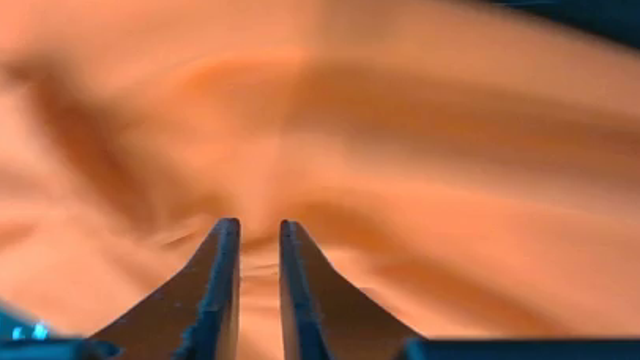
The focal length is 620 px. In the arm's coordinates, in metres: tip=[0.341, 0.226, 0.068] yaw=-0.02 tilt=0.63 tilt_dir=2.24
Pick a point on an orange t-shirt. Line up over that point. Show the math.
Orange t-shirt: at (432, 166)
Where the gripper would land: (328, 160)
Offset right in the picture ≈ 0.031 m
Offset up in the picture ≈ 0.002 m
Picture right, in the arm's axes = (cos(yaw), sin(yaw)) = (cos(-0.02), sin(-0.02)) = (1.000, -0.020)
Picture up, in the arm's axes = (-sin(yaw), cos(yaw)) = (0.020, 1.000)
Move = offset right × picture right + offset up × picture up = 0.031 × (1.000, -0.020) + 0.002 × (0.020, 1.000) = (0.031, 0.001) m
New position = tip + move = (0.341, 0.226) + (0.031, 0.001) = (0.372, 0.227) m
Length of the move = √(0.031² + 0.001²) = 0.031 m
Lined up before moving (within 0.02 m)? 0.031 ≥ 0.02, so no
